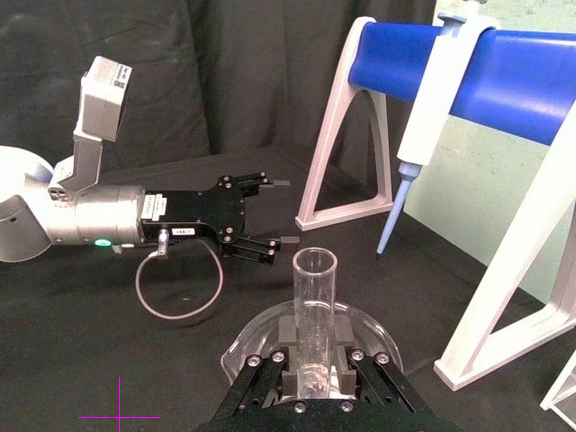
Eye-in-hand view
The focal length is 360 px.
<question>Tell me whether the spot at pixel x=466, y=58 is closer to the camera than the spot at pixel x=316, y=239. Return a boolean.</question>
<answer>True</answer>
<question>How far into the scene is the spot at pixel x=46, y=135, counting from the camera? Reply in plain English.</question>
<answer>Around 63.7cm.</answer>
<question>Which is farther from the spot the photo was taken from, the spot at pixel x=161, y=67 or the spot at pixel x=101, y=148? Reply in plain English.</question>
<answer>Looks like the spot at pixel x=161, y=67.</answer>
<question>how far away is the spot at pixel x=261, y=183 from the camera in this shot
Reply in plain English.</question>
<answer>I'd say 38.6cm.</answer>
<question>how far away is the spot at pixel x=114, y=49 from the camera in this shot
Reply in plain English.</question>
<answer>Depth: 60.2cm.</answer>
